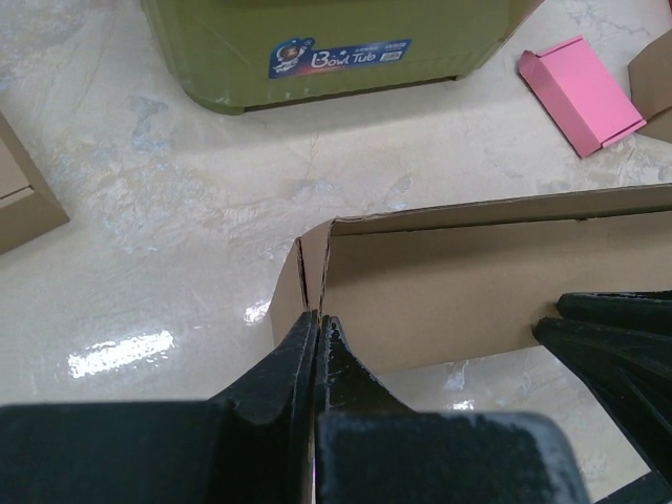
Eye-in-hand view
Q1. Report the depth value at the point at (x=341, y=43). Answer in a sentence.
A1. The distance between the lens and the point at (x=341, y=43) is 0.307 m.

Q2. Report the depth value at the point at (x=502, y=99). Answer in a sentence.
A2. The distance between the lens and the point at (x=502, y=99) is 0.460 m.

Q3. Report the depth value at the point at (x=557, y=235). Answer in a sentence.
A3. The distance between the lens and the point at (x=557, y=235) is 0.204 m.

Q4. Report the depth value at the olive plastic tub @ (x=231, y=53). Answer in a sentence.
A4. The distance between the lens and the olive plastic tub @ (x=231, y=53) is 0.286 m.

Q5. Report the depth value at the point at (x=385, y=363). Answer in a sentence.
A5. The distance between the lens and the point at (x=385, y=363) is 0.167 m.

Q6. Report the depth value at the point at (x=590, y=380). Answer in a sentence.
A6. The distance between the lens and the point at (x=590, y=380) is 0.168 m.

